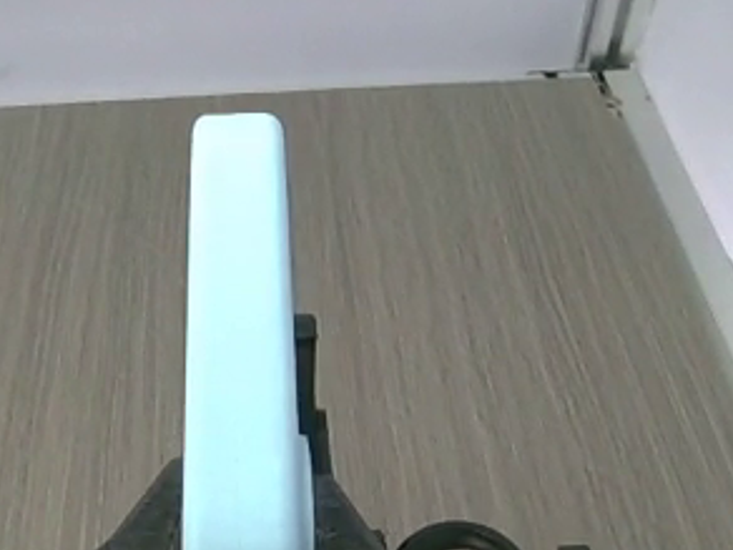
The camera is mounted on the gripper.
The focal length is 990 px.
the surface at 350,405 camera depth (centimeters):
43.2
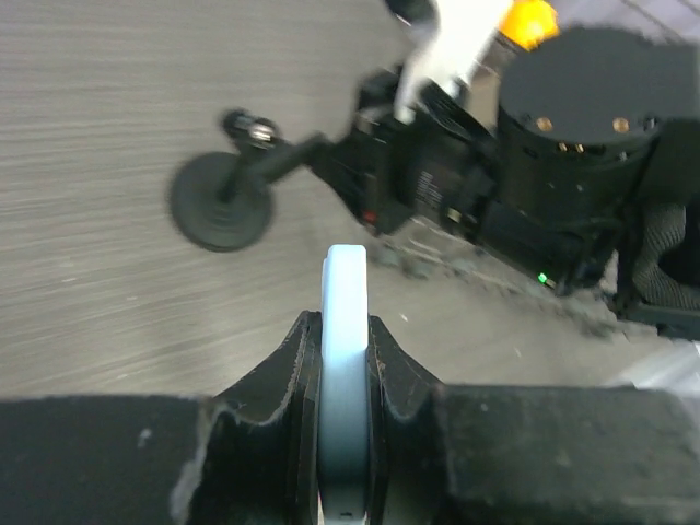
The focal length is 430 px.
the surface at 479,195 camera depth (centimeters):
21.6
